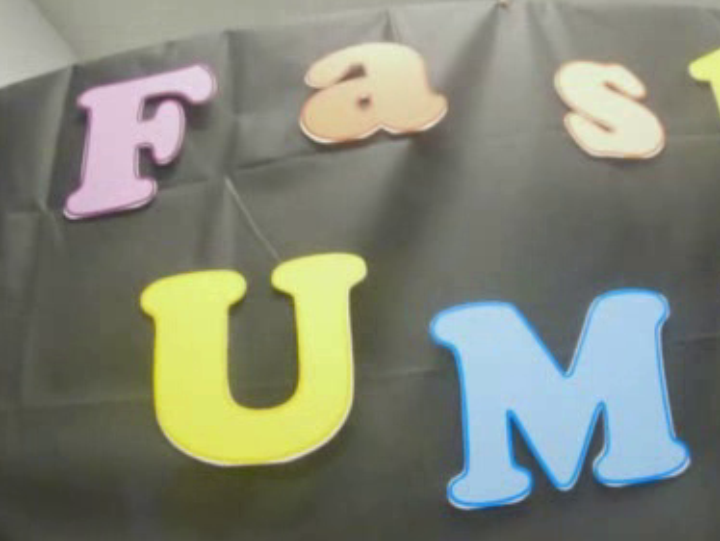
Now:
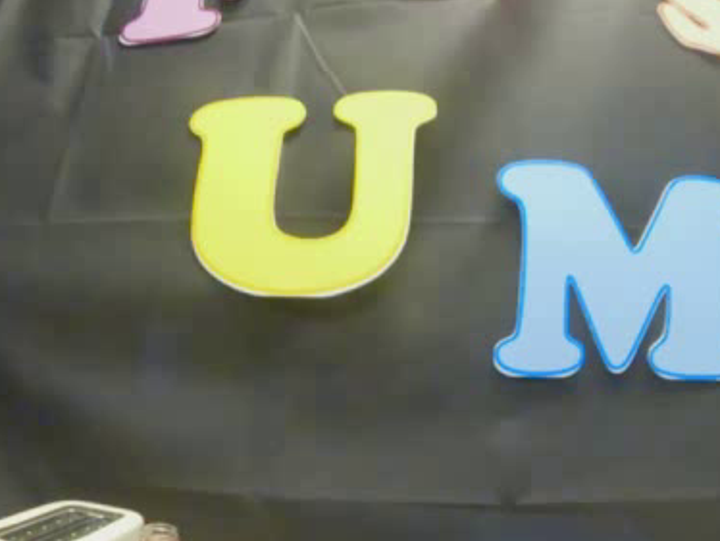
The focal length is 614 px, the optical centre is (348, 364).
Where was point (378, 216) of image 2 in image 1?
[324, 382]
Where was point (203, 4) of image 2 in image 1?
[138, 172]
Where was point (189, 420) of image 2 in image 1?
out of view
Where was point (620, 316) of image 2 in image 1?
[562, 438]
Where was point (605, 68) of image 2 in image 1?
[520, 195]
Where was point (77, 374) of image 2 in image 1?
out of view
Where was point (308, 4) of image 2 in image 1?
[236, 165]
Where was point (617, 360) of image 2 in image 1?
[564, 479]
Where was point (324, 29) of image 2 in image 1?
[253, 192]
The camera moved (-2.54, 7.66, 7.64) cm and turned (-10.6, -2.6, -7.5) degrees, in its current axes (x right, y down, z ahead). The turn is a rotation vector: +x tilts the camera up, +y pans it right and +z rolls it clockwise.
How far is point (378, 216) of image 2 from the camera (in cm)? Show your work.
Same point in image 1: (324, 382)
Lens distortion: too large to triangulate
Depth by eye ≈ 78.1 cm
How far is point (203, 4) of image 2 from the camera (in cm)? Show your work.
Same point in image 1: (138, 172)
Lens distortion: too large to triangulate
Depth by eye ≈ 86.7 cm
